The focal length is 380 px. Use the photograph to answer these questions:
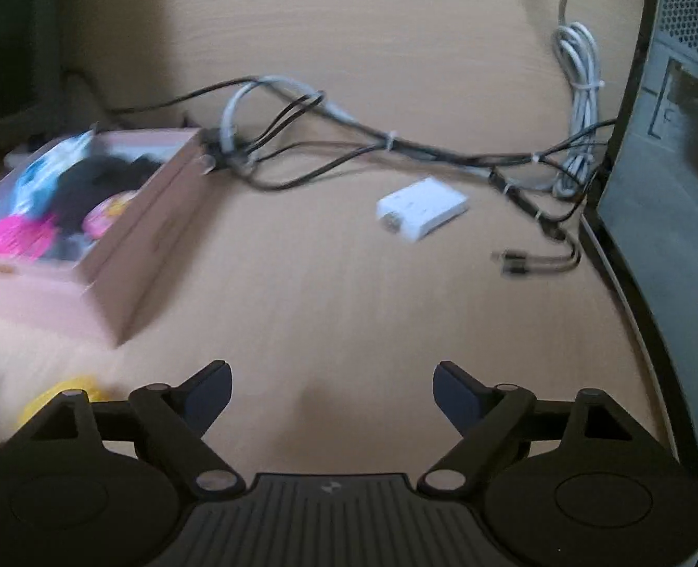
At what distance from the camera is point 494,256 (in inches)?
12.35

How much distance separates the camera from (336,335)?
0.242m

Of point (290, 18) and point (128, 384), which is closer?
point (128, 384)

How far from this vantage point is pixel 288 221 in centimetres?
32.7

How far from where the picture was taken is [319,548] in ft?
0.139

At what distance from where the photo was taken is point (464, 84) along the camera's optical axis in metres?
0.345

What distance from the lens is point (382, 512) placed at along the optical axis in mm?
50

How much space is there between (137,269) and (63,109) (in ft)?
0.646

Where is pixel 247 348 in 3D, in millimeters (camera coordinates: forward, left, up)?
(229, 62, -40)

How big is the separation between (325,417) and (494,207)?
281 mm

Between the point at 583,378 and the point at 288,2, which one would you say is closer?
the point at 583,378

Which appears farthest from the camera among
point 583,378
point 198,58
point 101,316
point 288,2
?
point 198,58

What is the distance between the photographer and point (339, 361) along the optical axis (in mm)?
228

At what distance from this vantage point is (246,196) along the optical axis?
35.2 centimetres

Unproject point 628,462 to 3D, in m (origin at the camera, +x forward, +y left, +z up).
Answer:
(0.051, -0.052, -0.033)

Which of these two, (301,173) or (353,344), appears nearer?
(353,344)

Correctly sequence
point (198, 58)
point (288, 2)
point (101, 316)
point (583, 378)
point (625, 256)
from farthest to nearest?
1. point (198, 58)
2. point (288, 2)
3. point (625, 256)
4. point (583, 378)
5. point (101, 316)

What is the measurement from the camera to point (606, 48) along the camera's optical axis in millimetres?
274

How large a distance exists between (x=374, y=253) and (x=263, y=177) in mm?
157

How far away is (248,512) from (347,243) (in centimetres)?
27.1

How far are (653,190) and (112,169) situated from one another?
1.446 ft

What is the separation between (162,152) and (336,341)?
0.247 metres

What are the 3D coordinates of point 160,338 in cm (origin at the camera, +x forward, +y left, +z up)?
(22.6, 12.1, -3.7)
